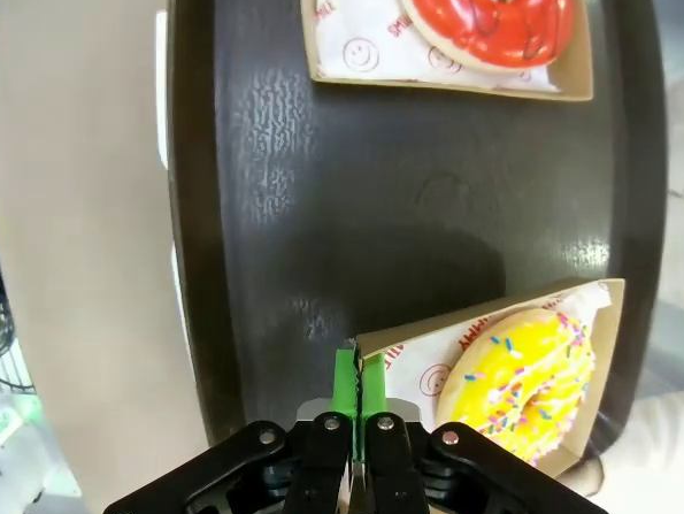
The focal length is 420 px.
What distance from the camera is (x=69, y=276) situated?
0.40m

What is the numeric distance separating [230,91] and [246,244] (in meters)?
0.08

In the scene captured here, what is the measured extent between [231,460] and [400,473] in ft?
0.13

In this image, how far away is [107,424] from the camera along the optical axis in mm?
438

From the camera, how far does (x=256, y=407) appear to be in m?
0.23

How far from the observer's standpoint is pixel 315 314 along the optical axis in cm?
22.4

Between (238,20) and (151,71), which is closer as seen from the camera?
(238,20)

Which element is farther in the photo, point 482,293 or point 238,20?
point 482,293

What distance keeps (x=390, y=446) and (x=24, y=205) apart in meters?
0.47

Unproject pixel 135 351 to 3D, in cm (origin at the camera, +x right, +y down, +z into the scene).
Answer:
(-23.3, 10.6, 42.3)

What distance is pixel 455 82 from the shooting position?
194 millimetres

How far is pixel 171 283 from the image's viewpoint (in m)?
0.41

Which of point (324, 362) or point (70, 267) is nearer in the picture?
point (324, 362)

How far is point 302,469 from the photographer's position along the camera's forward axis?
84mm

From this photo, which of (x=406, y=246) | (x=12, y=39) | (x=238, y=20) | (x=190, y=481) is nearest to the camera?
(x=190, y=481)

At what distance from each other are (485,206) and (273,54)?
142mm

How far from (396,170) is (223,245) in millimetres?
98

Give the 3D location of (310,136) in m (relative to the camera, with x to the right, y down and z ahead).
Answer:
(-0.016, -0.061, 0.204)

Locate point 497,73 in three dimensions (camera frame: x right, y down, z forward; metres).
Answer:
(0.079, -0.093, 0.188)

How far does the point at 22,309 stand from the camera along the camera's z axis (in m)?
0.39

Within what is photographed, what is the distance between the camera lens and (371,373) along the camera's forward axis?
12.6cm

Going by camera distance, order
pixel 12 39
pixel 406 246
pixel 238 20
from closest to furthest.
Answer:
pixel 238 20 → pixel 406 246 → pixel 12 39

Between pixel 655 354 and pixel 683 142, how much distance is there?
33.4 centimetres
